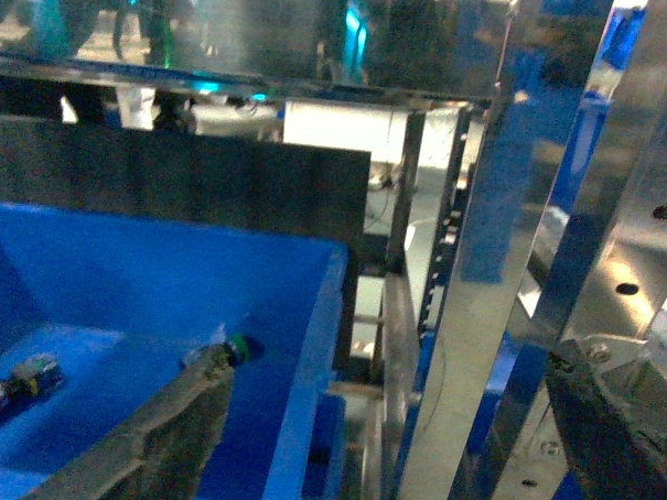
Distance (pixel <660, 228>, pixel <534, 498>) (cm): 25
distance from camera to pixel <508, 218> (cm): 22
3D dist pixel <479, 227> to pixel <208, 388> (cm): 17
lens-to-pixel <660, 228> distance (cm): 24
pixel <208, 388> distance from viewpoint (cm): 8
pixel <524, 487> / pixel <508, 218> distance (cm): 26
